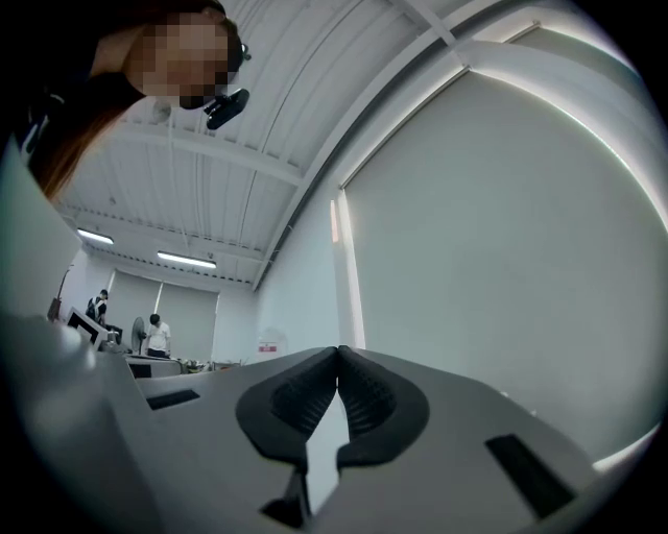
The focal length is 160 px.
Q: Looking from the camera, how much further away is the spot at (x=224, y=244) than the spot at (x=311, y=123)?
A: The additional distance from the camera to the spot at (x=224, y=244), beyond the spot at (x=311, y=123), is 5.0 ft.
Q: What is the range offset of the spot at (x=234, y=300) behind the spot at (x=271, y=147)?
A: Taking the spot at (x=271, y=147) as the reference, the spot at (x=234, y=300) is farther away by 9.0 ft.
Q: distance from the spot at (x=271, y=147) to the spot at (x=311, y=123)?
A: Going straight from the spot at (x=271, y=147) to the spot at (x=311, y=123) covers 1.7 ft.
